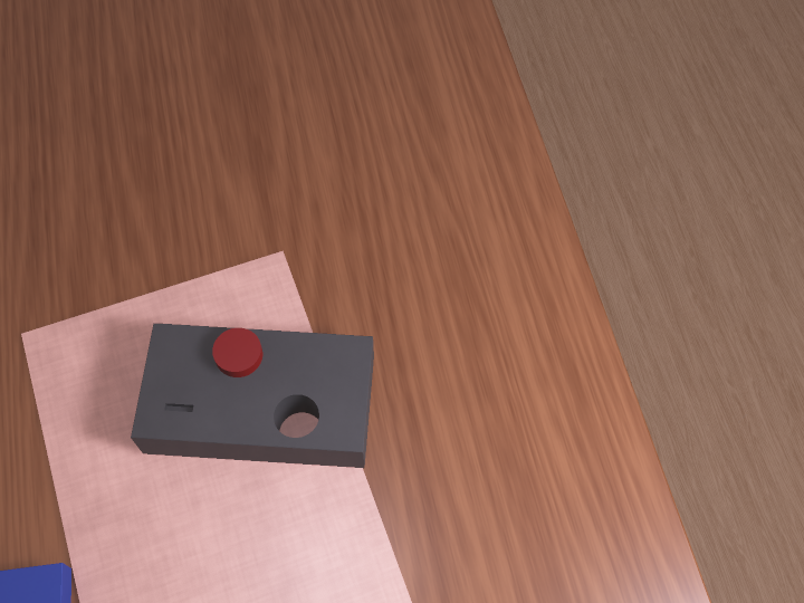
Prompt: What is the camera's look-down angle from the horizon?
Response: 63°.

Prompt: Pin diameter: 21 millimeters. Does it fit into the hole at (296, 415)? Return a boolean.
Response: True

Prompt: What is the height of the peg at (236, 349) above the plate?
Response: 13 millimeters.

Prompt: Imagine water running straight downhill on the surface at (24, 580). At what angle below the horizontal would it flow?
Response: 0°.

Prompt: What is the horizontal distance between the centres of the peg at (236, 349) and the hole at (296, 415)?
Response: 77 millimeters.

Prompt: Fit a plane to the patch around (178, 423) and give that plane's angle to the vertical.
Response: 90°.

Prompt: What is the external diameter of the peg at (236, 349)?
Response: 42 millimeters.

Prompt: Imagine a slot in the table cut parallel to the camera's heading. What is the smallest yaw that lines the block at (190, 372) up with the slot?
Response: 87°.

